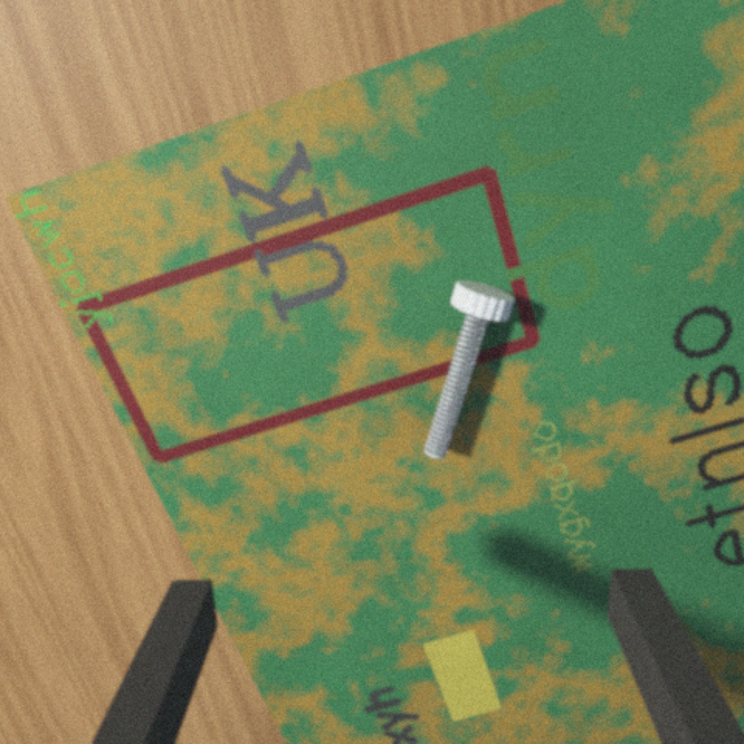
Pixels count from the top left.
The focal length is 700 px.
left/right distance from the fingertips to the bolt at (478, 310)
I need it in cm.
1.6 centimeters to the right

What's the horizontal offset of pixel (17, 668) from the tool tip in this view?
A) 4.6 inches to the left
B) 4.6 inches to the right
A

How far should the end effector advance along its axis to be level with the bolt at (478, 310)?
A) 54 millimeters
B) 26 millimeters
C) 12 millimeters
A

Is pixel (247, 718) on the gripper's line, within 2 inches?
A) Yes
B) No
B

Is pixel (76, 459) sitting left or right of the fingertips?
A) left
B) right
A

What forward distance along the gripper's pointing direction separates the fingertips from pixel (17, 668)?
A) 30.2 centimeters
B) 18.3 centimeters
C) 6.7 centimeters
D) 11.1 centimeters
C

